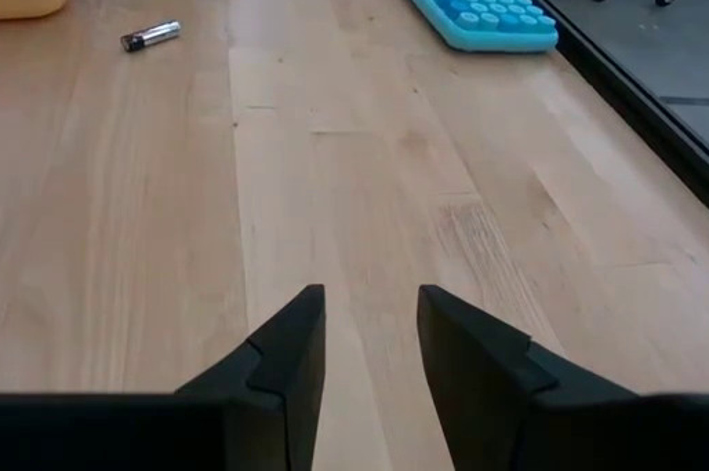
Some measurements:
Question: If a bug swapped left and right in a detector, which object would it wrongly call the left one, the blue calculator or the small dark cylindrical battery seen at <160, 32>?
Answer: the blue calculator

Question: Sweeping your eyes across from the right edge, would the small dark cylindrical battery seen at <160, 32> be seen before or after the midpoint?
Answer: after

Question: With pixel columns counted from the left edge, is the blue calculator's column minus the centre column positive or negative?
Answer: positive

